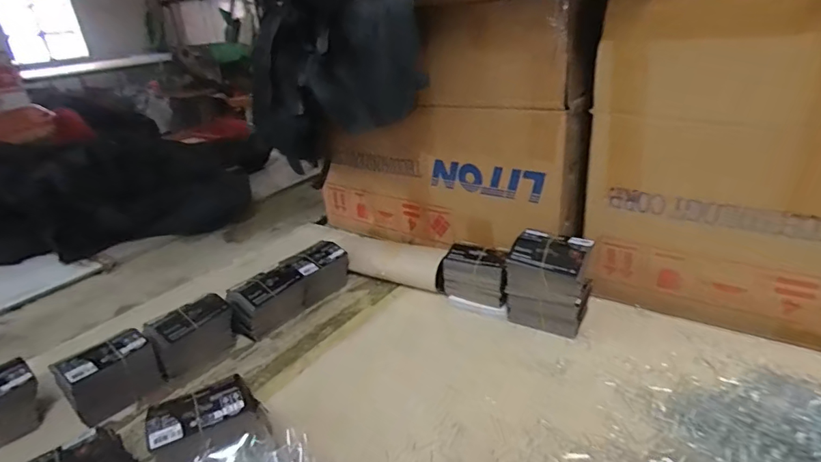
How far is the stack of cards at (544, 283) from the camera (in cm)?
67.3
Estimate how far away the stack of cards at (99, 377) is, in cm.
61.8
